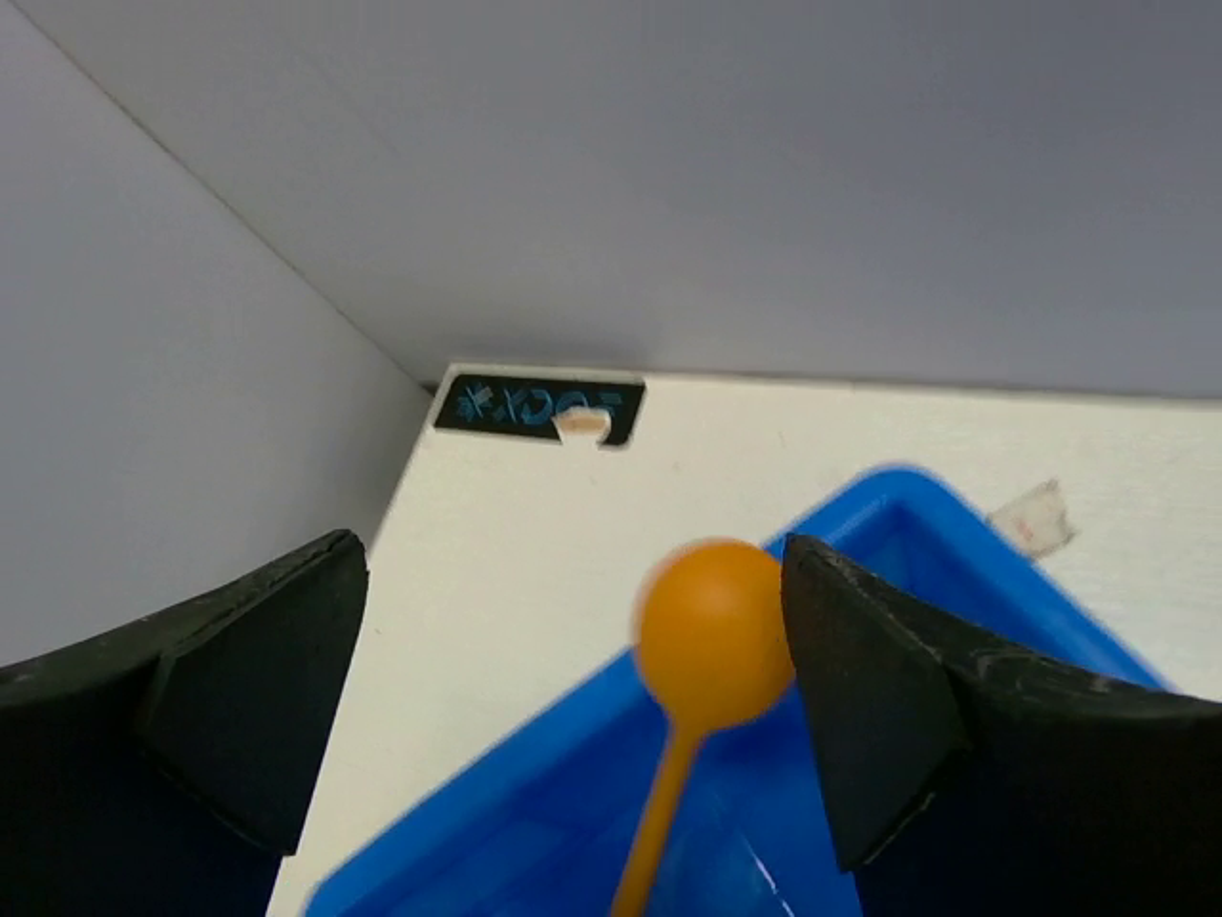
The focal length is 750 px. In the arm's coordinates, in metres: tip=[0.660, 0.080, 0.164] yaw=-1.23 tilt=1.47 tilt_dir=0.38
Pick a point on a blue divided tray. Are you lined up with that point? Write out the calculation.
Blue divided tray: pixel (527, 831)
Going straight down, the gripper lands at: (718, 719)
Offset right in the image ≈ -0.047 m
Offset up in the image ≈ -0.040 m
Image right, in the arm's axes = (cos(yaw), sin(yaw)) = (cos(-1.23), sin(-1.23)) = (0.334, -0.942)
Image up, in the arm's axes = (-sin(yaw), cos(yaw)) = (0.942, 0.334)
Move = offset right · image right + offset up · image up = -0.047 · (0.334, -0.942) + (-0.040) · (0.942, 0.334) = (-0.053, 0.031) m
New position = tip + move = (0.660, 0.080) + (-0.053, 0.031) = (0.607, 0.111) m
Length of the move = √((-0.053)² + 0.031²) = 0.061 m
Lined up (within 0.02 m)? 0.061 ≥ 0.02, so no
